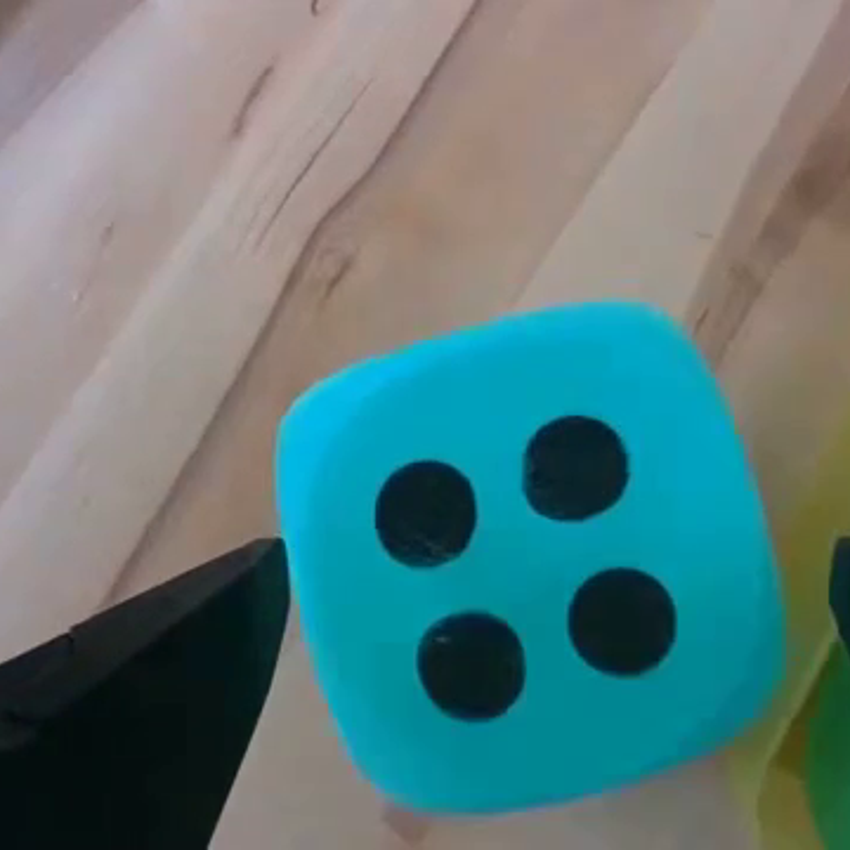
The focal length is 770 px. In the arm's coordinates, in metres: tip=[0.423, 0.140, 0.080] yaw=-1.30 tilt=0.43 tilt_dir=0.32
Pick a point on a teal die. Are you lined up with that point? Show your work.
Teal die: at (525, 556)
Where the gripper would land: (560, 557)
Gap right in the image ~ -0.005 m
Gap up in the image ~ 0.000 m
Image right, in the arm's axes = (cos(yaw), sin(yaw)) = (cos(-1.30), sin(-1.30)) = (0.267, -0.964)
Image up, in the arm's axes = (-sin(yaw), cos(yaw)) = (0.964, 0.267)
Move = gap right * image right + gap up * image up = -0.005 * (0.267, -0.964) + 0.000 * (0.964, 0.267) = (-0.001, 0.005) m
Goal = tip + move = (0.423, 0.140) + (-0.001, 0.005) = (0.422, 0.145) m
Length of the move = sqrt((-0.001)**2 + 0.005**2) = 0.005 m
Lined up (within 0.02 m)? 0.005 < 0.02, so yes
